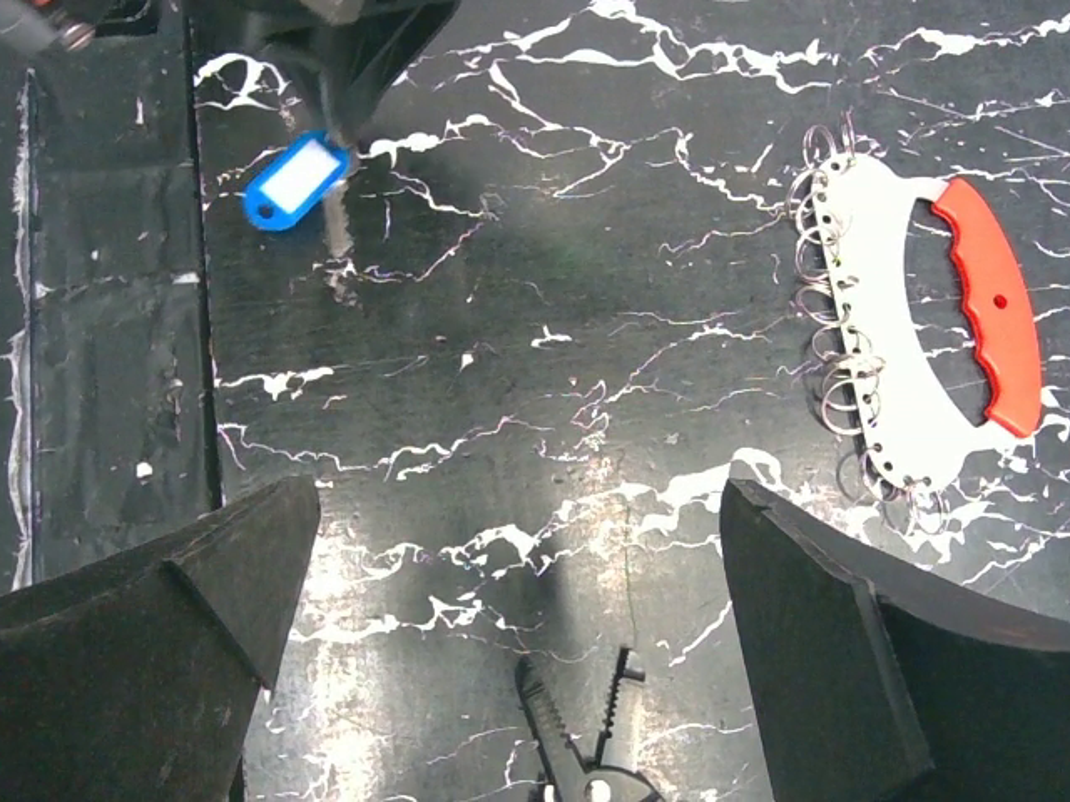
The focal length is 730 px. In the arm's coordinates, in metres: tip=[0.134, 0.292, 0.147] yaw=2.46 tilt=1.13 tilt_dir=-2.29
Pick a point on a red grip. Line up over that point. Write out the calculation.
Red grip: at (990, 271)
Spot straight below the gripper: (495, 542)
Gap right in the picture ≈ 0.215 m
Gap up in the picture ≈ 0.116 m
Picture right, in the arm's axes = (cos(yaw), sin(yaw)) = (cos(2.46), sin(2.46)) = (-0.777, 0.630)
Picture up, in the arm's axes = (-sin(yaw), cos(yaw)) = (-0.630, -0.777)
Move = gap right × picture right + gap up × picture up = 0.215 × (-0.777, 0.630) + 0.116 × (-0.630, -0.777) = (-0.240, 0.045) m
Target = tip + move = (0.134, 0.292) + (-0.240, 0.045) = (-0.106, 0.337) m
Distance to move = √((-0.240)² + 0.045²) = 0.244 m
Lined up to begin with (within 0.02 m)? 0.244 ≥ 0.02, so no
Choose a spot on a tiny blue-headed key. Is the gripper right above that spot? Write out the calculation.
Tiny blue-headed key: at (286, 191)
Spot straight below the gripper: (495, 542)
Gap right in the picture ≈ -0.085 m
Gap up in the picture ≈ 0.135 m
Picture right, in the arm's axes = (cos(yaw), sin(yaw)) = (cos(2.46), sin(2.46)) = (-0.777, 0.630)
Picture up, in the arm's axes = (-sin(yaw), cos(yaw)) = (-0.630, -0.777)
Move = gap right × picture right + gap up × picture up = -0.085 × (-0.777, 0.630) + 0.135 × (-0.630, -0.777) = (-0.019, -0.158) m
Target = tip + move = (0.134, 0.292) + (-0.019, -0.158) = (0.115, 0.134) m
Distance to move = √((-0.019)² + (-0.158)²) = 0.159 m
Lined up (within 0.02 m)? 0.159 ≥ 0.02, so no
